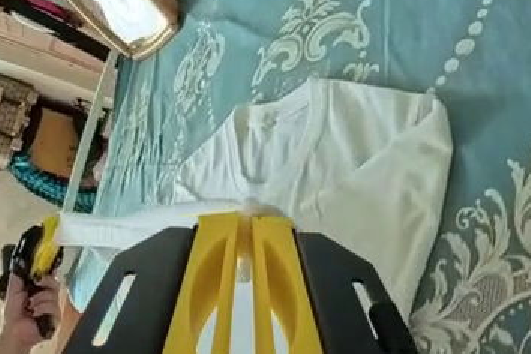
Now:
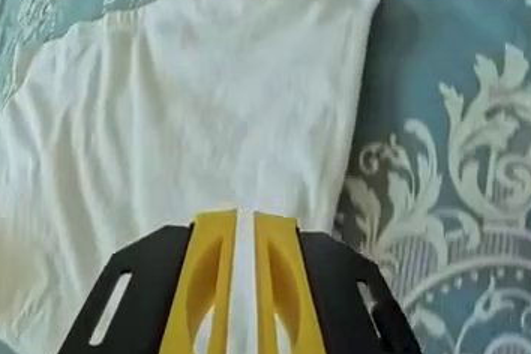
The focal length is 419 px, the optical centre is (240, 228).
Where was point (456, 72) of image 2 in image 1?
[519, 149]
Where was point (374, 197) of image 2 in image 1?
[466, 247]
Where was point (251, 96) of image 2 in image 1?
[378, 171]
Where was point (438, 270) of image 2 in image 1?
[508, 299]
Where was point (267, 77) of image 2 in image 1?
[389, 156]
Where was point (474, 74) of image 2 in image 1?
out of view
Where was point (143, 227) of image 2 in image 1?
hidden
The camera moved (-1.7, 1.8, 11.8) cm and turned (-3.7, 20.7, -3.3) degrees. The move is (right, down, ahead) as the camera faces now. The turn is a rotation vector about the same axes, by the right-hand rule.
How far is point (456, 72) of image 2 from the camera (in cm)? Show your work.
Match in image 1: (519, 149)
Lens distortion: too large to triangulate
Depth ~ 21.4 cm
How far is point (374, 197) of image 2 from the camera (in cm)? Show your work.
Match in image 1: (466, 247)
Lens distortion: too large to triangulate
Depth ~ 22.9 cm
